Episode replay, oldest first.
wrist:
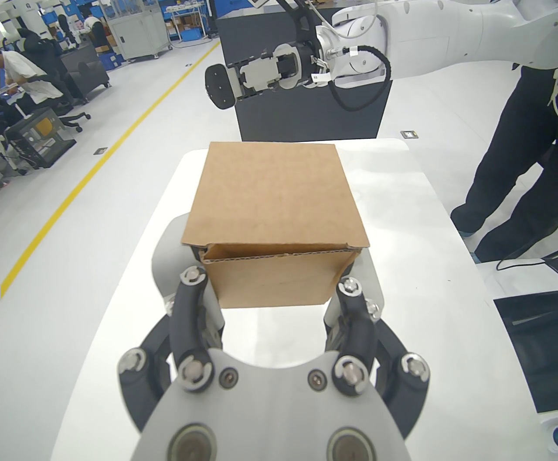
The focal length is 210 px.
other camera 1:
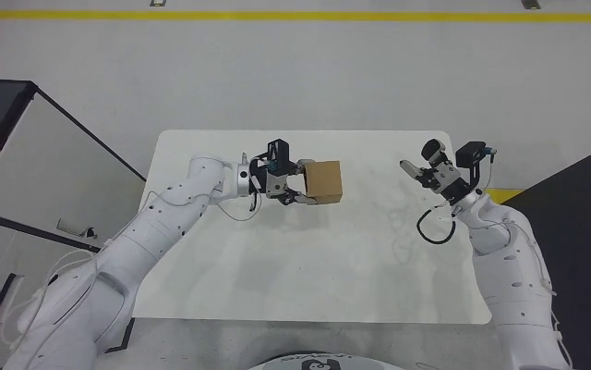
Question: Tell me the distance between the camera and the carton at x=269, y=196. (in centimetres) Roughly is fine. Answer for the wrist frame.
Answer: ~11 cm

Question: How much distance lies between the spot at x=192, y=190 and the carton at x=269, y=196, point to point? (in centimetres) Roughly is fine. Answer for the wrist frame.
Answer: ~44 cm

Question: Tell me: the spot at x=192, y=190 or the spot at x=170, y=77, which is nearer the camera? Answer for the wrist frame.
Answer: The spot at x=192, y=190

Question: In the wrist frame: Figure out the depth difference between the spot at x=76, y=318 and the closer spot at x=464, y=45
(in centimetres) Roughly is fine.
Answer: ~74 cm

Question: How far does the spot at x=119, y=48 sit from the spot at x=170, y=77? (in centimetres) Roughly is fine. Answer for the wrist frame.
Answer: ~258 cm

